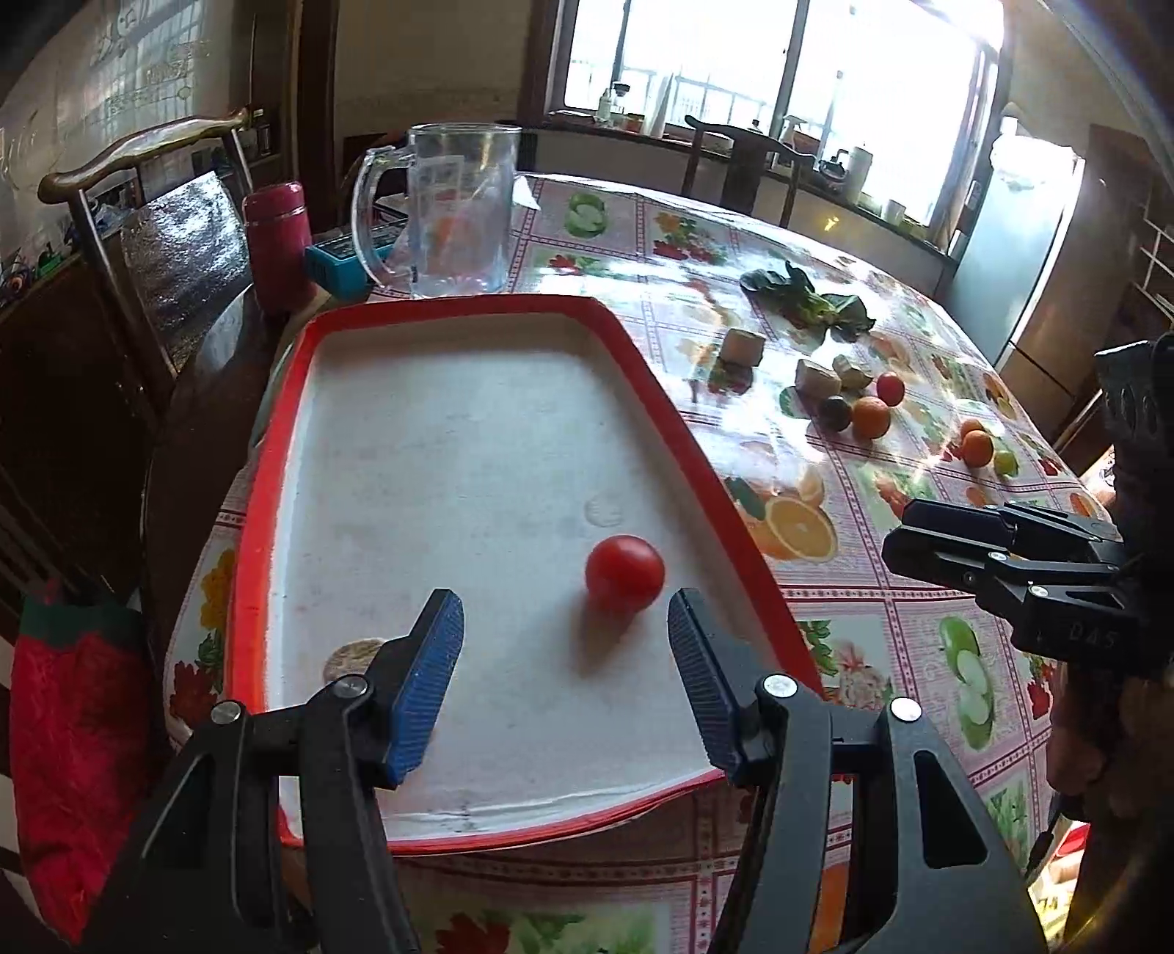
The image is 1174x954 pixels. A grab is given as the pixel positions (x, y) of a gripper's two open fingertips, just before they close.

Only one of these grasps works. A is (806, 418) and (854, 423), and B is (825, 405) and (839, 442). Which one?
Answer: B

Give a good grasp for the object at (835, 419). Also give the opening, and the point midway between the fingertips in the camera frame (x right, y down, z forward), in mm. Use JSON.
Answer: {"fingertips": [[808, 403], [852, 440]], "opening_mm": 45, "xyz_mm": [199, -46, 295]}

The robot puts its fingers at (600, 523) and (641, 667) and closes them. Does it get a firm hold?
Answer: Yes

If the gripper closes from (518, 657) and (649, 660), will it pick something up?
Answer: No

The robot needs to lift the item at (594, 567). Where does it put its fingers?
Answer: [[554, 590], [672, 590]]

